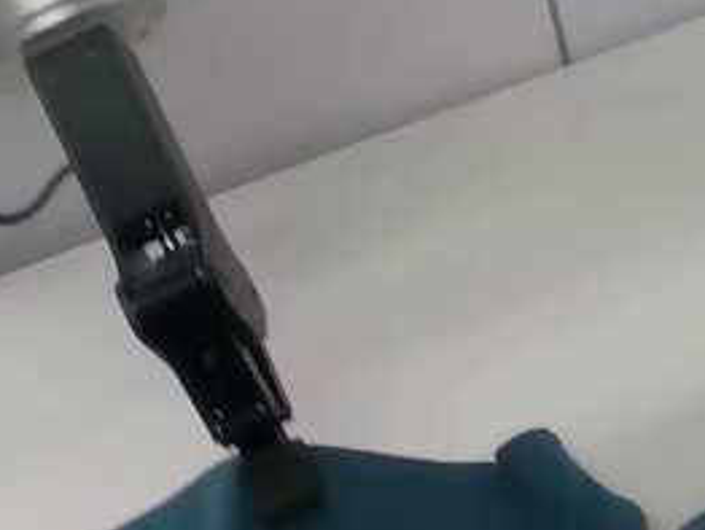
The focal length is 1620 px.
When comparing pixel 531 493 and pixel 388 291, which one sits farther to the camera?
pixel 388 291

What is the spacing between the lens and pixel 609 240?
23.95 inches

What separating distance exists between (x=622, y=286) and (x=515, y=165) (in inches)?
5.22

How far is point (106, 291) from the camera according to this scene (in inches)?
27.70

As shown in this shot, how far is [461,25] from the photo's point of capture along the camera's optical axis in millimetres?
772

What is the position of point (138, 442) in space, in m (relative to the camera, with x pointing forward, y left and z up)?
(0.580, 0.075, -0.062)

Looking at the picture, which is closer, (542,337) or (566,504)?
(566,504)

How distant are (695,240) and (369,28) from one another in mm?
233

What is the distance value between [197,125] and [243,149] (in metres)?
0.03

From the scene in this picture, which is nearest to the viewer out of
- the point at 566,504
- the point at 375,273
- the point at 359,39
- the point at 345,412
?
the point at 566,504

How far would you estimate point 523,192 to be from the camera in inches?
26.26

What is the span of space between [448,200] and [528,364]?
5.93 inches

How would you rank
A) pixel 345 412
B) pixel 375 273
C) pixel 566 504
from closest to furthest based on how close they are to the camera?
pixel 566 504, pixel 345 412, pixel 375 273

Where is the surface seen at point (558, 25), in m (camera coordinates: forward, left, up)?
(0.784, -0.100, 0.116)

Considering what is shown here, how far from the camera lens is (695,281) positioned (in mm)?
563

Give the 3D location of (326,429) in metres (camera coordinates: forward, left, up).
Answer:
(0.550, 0.009, -0.055)

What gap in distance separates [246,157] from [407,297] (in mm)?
187

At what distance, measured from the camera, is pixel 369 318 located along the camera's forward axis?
1.998 ft

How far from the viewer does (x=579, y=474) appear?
47.4 centimetres

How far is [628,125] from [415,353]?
179mm

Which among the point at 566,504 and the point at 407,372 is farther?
the point at 407,372

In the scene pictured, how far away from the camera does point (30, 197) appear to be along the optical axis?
765 mm

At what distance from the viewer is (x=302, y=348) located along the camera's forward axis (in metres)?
0.60
